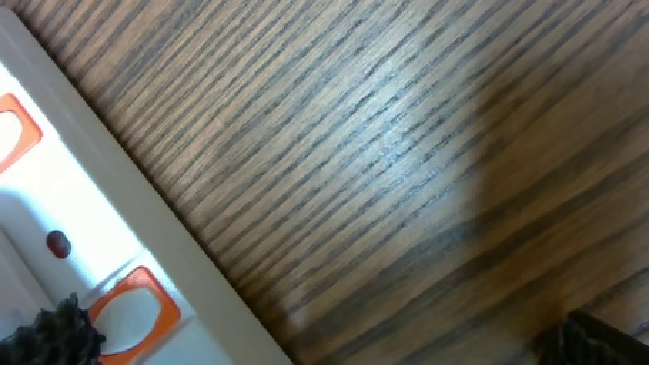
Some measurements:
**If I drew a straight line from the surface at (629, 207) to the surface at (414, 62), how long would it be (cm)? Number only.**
5.5

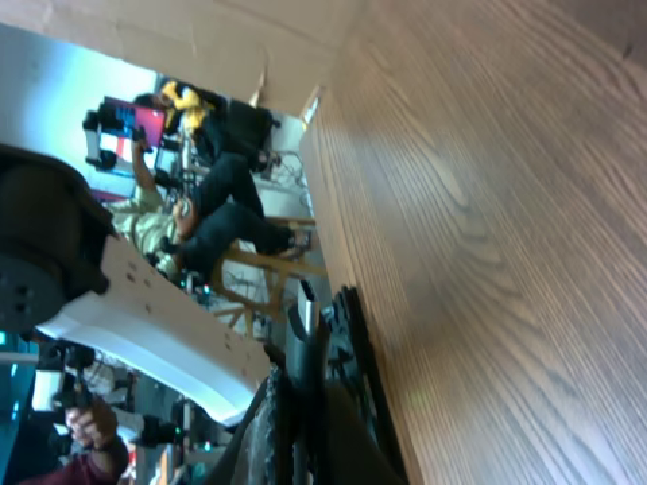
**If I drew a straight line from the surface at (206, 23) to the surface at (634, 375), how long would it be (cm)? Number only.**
70.7

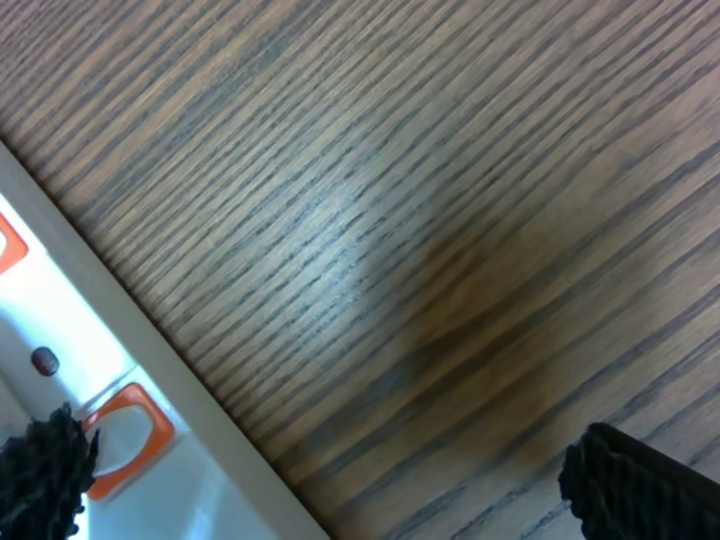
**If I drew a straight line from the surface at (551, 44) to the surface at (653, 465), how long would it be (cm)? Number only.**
9.4

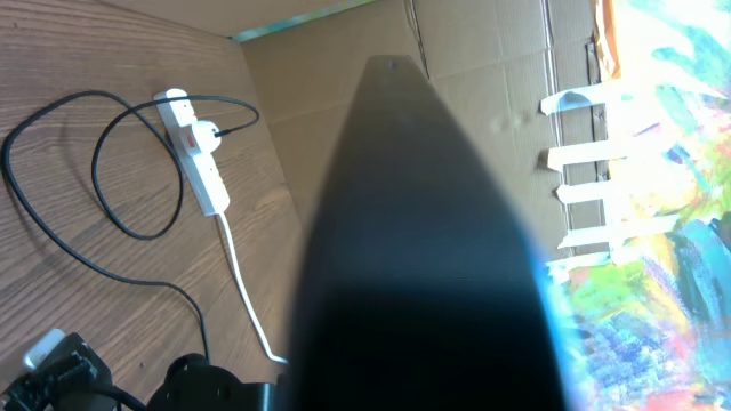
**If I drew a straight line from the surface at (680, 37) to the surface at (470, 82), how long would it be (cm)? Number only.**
50.5

